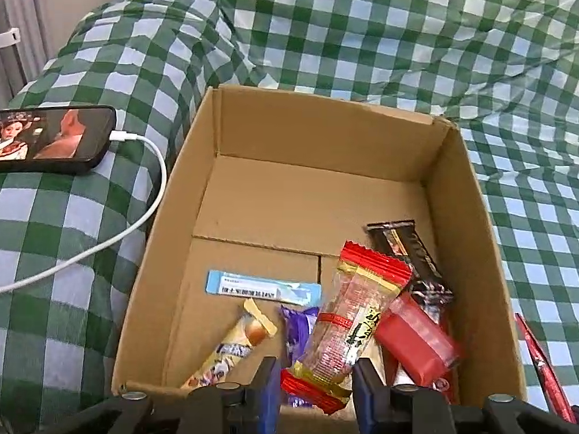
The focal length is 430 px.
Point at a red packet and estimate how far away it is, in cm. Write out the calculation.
Pixel: (418, 346)
Opposite edges: (396, 360), (438, 323)
Apparent size = sqrt((438 - 396)^2 + (360 - 323)^2) = 56 px
Actual size: about 5.0 cm
Depth = focal length * actual size / apparent size = 430 * 5.0 / 56 = 38.4 cm
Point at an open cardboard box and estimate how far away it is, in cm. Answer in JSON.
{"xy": [482, 248], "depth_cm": 37.8}
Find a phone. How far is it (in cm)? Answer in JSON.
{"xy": [31, 141], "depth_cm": 29.3}
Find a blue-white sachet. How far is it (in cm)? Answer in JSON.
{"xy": [262, 286], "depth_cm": 41.9}
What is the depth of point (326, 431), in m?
0.274
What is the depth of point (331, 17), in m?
0.622
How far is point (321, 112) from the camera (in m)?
0.466
